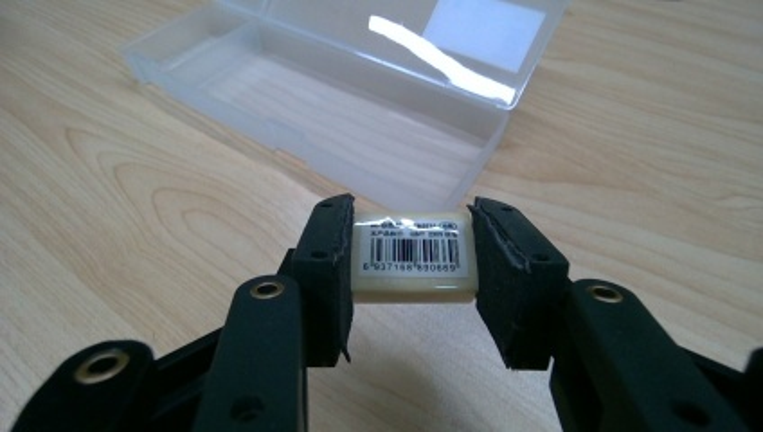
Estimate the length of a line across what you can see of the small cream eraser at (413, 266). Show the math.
Real span ≈ 2.2 cm
Edges: (413, 215), (413, 301)
Apparent span = 301 - 215 = 86 px
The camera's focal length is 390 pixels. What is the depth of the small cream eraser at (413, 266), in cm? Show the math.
Depth = focal length · real span / apparent span = 390 · 2.2 / 86 = 10.0 cm
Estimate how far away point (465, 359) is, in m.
0.138
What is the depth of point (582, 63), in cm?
25.3
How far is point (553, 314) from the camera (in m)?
0.075
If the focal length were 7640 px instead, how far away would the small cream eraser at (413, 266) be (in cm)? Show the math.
Depth = focal length · real span / apparent span = 7640 · 2.2 / 86 = 195.4 cm
